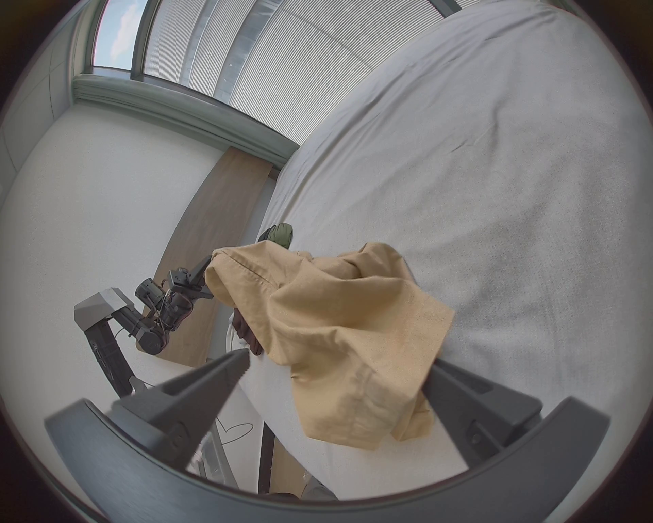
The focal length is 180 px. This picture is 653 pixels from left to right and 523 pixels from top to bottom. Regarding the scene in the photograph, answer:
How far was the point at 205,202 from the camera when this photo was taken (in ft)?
3.151

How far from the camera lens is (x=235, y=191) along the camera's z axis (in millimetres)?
1093

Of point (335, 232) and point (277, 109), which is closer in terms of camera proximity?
point (335, 232)

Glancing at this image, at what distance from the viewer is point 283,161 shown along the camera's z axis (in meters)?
1.274

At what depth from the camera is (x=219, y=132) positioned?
992mm

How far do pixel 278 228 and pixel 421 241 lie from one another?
47.9 cm

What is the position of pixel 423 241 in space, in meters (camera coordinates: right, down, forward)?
(0.109, -0.022, 0.182)

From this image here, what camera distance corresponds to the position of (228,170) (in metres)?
1.097

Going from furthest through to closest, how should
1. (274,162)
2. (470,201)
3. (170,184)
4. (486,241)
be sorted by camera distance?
(274,162) > (170,184) > (470,201) > (486,241)

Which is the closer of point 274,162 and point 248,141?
point 248,141

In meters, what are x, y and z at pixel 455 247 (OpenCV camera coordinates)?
(0.127, -0.014, 0.149)

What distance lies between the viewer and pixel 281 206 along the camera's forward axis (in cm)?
82.3

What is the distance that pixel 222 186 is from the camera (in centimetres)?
104.9

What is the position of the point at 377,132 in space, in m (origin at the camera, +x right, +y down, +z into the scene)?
(0.116, -0.291, 0.338)

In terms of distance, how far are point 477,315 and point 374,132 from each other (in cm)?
41.4

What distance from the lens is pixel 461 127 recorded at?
6.49 inches

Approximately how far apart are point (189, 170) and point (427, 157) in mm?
1470

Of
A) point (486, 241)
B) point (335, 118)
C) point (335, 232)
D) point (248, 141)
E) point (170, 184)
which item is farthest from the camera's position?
point (248, 141)

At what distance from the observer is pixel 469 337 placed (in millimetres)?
114

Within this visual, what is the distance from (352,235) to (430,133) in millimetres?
208

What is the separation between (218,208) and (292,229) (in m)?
0.767

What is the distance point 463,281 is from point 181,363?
1108 millimetres
